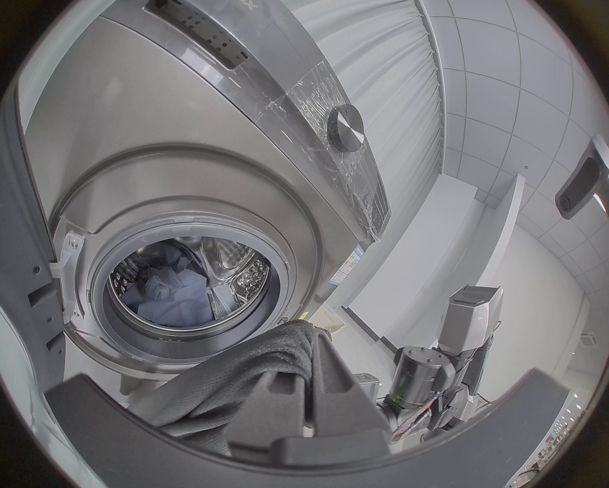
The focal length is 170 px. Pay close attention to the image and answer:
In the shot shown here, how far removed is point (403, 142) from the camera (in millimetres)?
1140

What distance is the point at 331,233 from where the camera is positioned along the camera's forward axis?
0.900 feet

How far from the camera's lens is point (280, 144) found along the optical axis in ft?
0.493

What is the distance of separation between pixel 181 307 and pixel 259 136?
420 millimetres

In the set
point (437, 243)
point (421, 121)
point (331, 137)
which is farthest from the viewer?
point (437, 243)

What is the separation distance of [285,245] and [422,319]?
2.715 metres

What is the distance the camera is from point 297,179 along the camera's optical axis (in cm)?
18.5

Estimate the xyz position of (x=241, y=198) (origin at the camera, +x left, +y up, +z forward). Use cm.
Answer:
(6.9, 5.0, 17.4)

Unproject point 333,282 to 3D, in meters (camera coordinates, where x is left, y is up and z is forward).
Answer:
(-0.070, -0.092, 0.381)

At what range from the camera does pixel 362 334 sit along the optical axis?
207.7 cm

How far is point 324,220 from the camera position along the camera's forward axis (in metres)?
0.248

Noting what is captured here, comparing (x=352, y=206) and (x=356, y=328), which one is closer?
(x=352, y=206)

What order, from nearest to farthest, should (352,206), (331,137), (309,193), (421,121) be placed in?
(331,137) → (309,193) → (352,206) → (421,121)

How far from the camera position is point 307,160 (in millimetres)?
177

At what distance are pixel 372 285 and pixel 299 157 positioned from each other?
253.1 centimetres

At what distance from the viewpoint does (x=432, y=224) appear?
2153 mm

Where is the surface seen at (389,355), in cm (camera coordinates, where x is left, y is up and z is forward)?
(-117.6, -154.3, 185.2)

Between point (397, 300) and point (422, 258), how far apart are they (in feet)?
2.376

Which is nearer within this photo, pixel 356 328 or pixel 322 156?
pixel 322 156

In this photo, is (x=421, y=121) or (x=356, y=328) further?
(x=356, y=328)

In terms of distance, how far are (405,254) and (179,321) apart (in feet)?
8.718

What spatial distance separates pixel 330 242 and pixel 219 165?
0.207 m

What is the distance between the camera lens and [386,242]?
2055 mm
